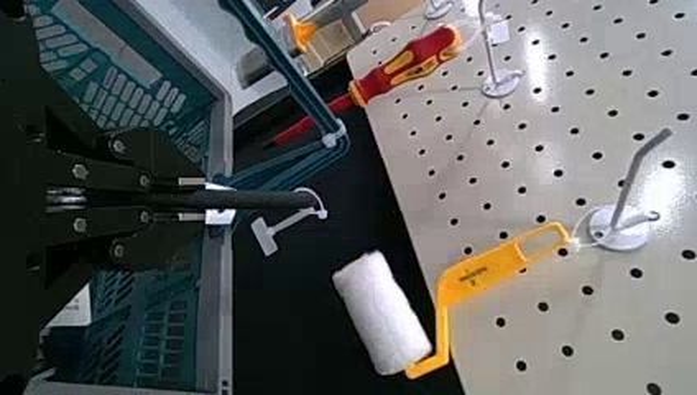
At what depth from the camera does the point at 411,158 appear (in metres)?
0.35

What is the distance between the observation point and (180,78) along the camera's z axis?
0.34 m

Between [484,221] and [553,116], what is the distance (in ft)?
0.36

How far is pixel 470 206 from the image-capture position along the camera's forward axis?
11.61 inches

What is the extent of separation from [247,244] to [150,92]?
7.52 inches

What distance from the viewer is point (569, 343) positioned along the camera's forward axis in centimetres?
21.7

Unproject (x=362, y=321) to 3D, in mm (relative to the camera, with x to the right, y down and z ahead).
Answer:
(9, 85, 249)

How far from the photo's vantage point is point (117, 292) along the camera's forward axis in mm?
286

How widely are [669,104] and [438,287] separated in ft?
0.71

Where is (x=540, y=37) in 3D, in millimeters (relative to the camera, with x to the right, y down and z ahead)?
(188, -161, 349)

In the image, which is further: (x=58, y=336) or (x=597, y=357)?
(x=58, y=336)

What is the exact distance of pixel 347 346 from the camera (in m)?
0.30

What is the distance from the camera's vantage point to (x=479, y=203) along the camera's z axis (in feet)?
0.96

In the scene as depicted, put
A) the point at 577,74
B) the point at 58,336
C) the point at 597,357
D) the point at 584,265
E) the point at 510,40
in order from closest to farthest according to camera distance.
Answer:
the point at 597,357, the point at 584,265, the point at 58,336, the point at 577,74, the point at 510,40

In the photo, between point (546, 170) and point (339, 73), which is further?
point (339, 73)

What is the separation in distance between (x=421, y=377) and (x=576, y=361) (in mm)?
102

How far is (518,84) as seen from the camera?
33.2 centimetres
